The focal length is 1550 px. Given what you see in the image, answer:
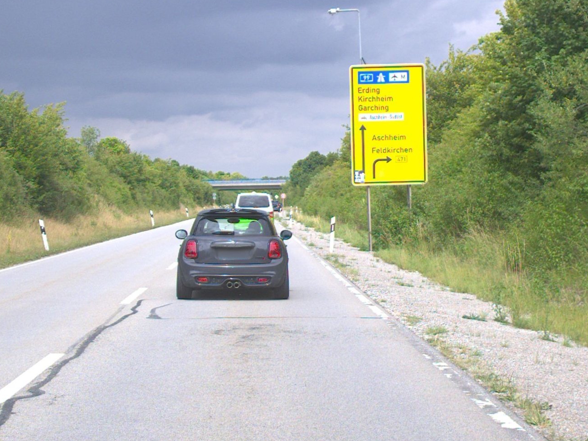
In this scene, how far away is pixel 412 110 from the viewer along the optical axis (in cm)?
4951

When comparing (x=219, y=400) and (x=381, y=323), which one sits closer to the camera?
(x=219, y=400)

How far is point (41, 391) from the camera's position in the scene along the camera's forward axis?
40.7 ft

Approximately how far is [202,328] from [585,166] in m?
14.7

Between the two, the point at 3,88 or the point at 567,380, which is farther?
the point at 3,88

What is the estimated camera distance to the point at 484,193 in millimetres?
42063

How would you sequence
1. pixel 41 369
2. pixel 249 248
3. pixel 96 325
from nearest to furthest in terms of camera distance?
pixel 41 369 < pixel 96 325 < pixel 249 248

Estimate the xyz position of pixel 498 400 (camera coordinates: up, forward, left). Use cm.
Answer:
(-137, 1188, -156)

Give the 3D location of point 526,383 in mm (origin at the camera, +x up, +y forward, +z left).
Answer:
(-1374, 13182, -1964)

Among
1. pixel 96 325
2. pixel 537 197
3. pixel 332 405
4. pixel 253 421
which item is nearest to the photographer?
pixel 253 421

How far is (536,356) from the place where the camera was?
16.1 meters

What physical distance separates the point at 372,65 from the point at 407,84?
127cm

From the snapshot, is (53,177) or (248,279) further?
(53,177)

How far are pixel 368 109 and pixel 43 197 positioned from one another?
27451mm

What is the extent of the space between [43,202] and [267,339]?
55020 millimetres

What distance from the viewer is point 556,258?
29729mm

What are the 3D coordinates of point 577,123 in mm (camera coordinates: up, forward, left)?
(1826, 29633, -5389)

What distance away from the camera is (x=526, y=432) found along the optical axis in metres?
10.3

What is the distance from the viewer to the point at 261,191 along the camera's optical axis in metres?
70.9

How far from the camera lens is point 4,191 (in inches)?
2414

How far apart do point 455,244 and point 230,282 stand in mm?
23027

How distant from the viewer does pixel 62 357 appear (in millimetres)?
14870

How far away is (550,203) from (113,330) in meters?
18.8
